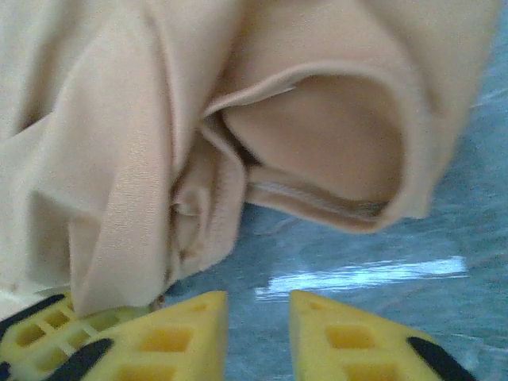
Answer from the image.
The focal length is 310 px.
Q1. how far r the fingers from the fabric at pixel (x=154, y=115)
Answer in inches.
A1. About 2.9 inches

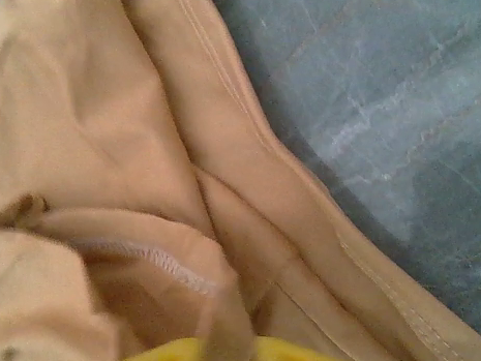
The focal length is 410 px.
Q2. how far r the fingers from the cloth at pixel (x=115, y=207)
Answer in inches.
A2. About 3.1 inches

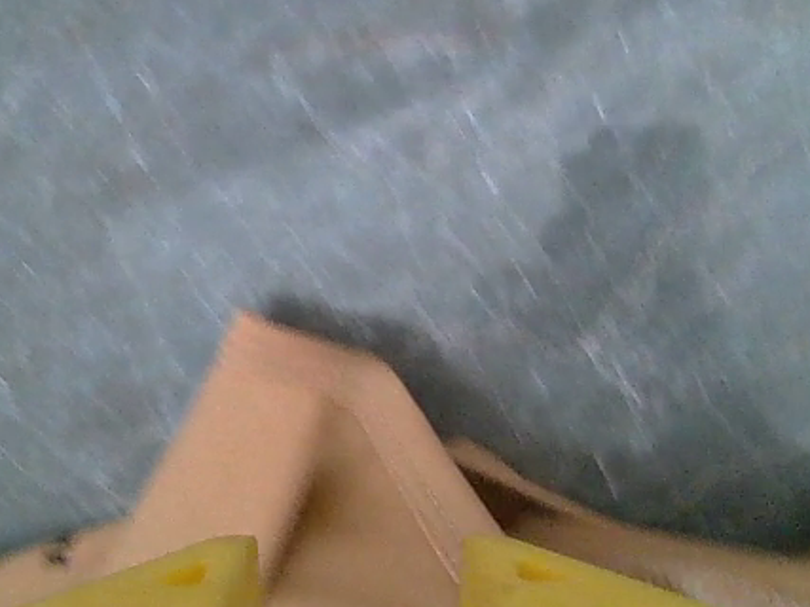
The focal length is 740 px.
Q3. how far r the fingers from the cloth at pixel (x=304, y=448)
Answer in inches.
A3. About 3.1 inches

